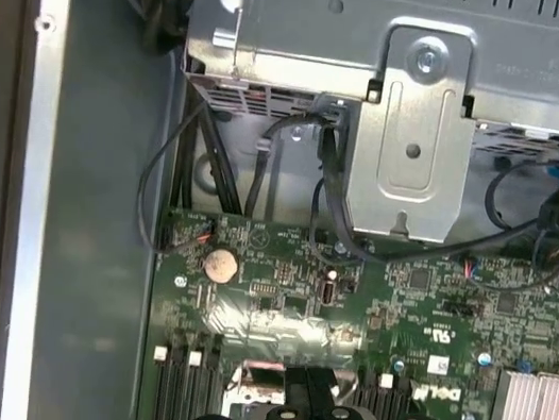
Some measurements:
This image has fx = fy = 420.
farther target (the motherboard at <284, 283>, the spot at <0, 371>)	the motherboard at <284, 283>
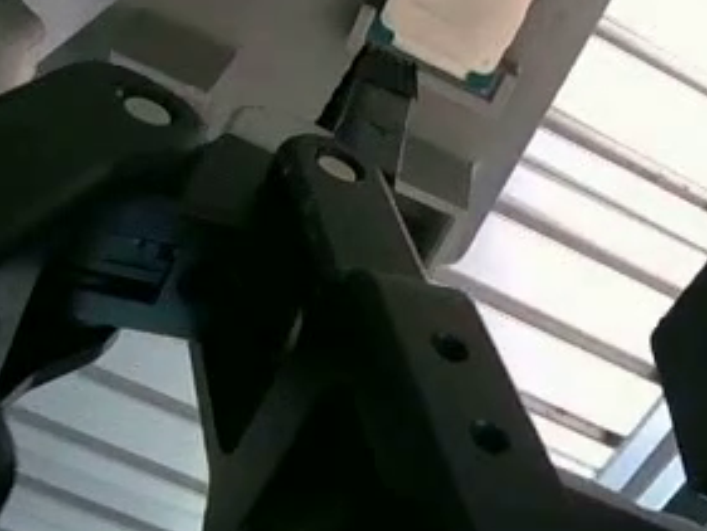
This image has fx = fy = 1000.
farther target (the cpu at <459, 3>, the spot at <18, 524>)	the spot at <18, 524>
